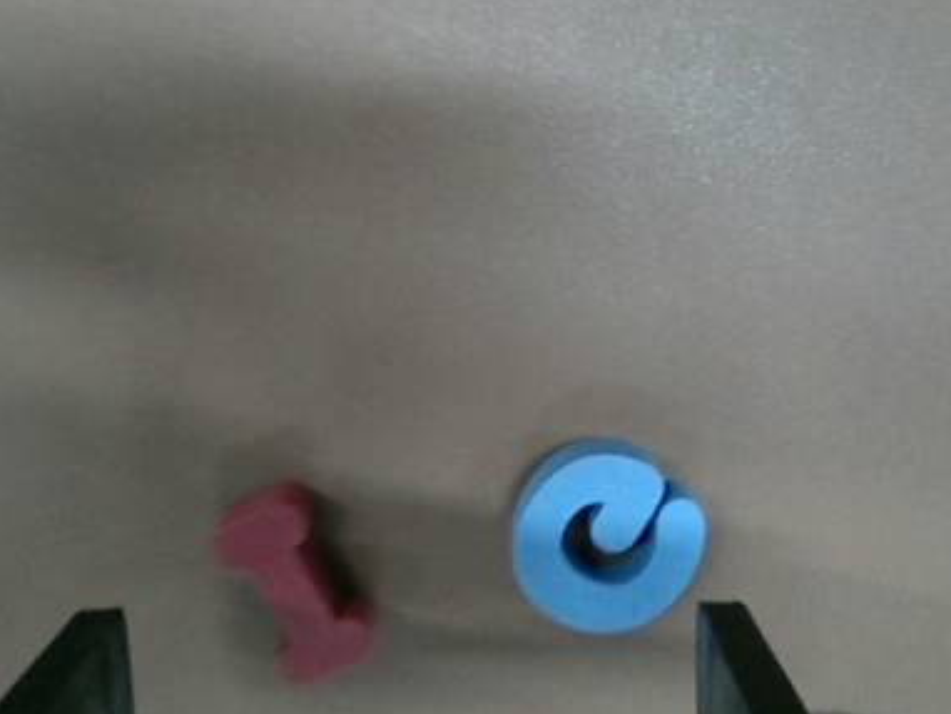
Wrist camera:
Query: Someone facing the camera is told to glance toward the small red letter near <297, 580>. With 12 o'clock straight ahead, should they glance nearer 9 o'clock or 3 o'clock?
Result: 3 o'clock
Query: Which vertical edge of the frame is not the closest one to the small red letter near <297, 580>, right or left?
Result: right
